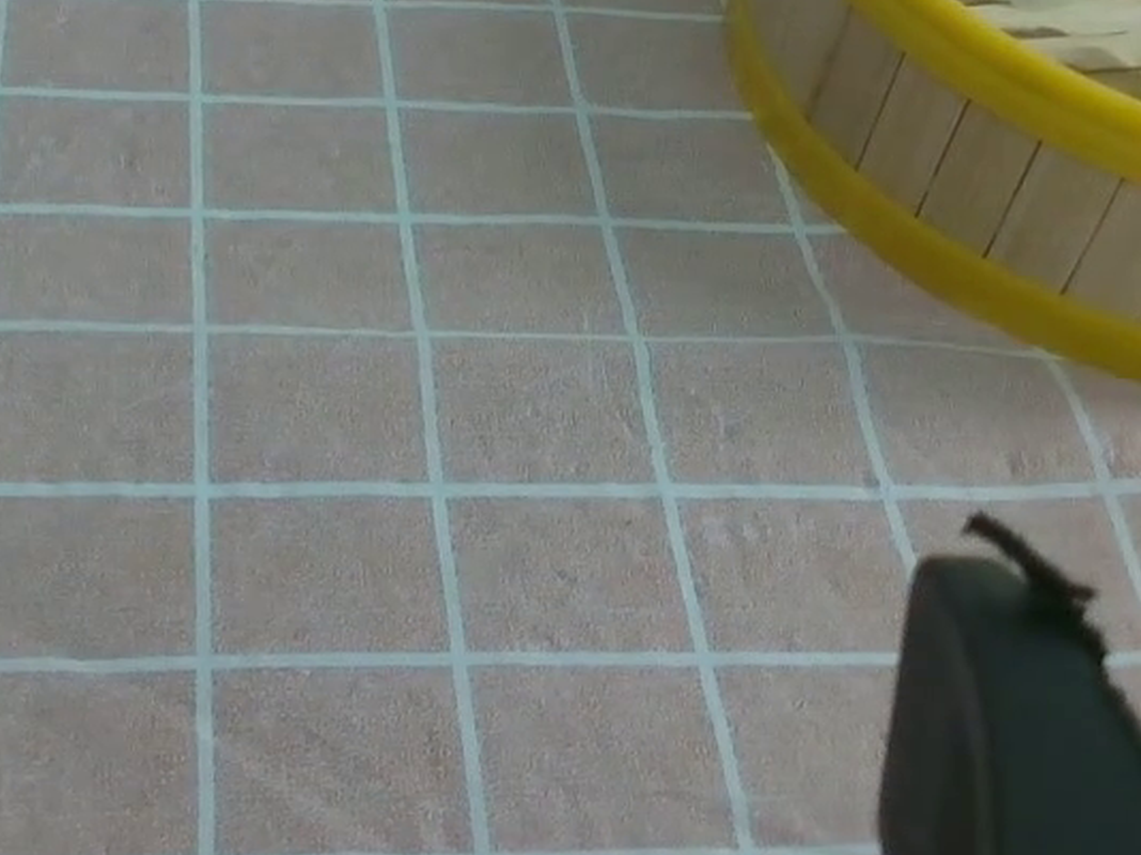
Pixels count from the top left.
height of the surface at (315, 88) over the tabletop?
0.0 centimeters

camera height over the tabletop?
31.3 centimeters

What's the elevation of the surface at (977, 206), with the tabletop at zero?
2.9 centimeters

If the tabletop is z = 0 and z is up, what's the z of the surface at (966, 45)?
6.4 centimeters

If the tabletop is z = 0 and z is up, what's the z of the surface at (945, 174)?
3.2 centimeters

